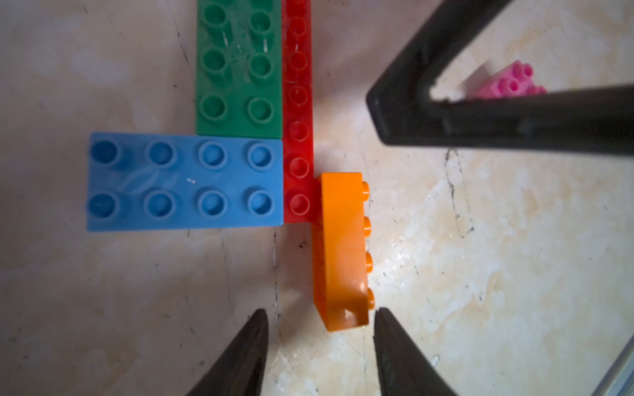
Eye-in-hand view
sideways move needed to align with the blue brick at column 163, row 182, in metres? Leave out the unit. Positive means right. -0.051
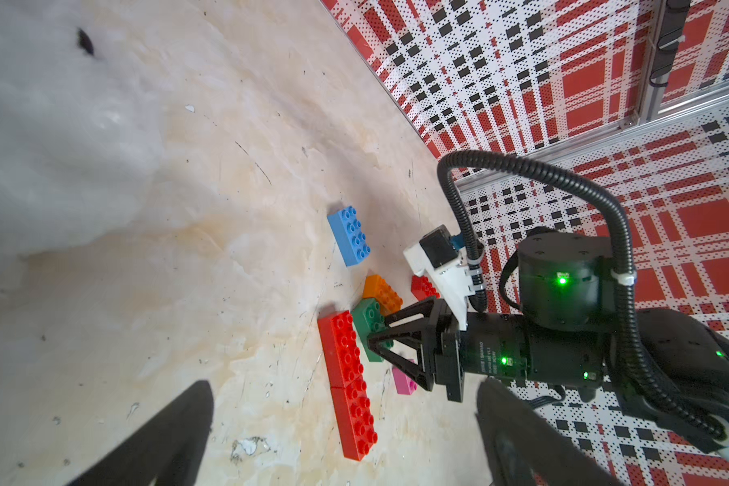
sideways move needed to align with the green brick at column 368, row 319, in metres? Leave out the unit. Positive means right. 0.029
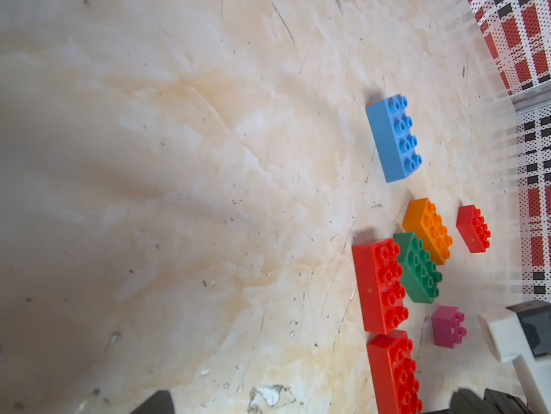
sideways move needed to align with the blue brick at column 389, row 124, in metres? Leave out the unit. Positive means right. 0.066
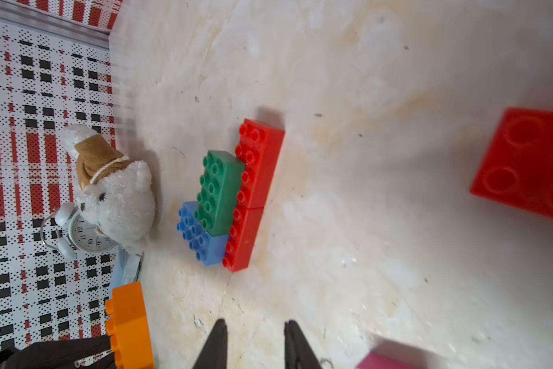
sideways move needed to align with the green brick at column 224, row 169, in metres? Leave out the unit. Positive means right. -0.022
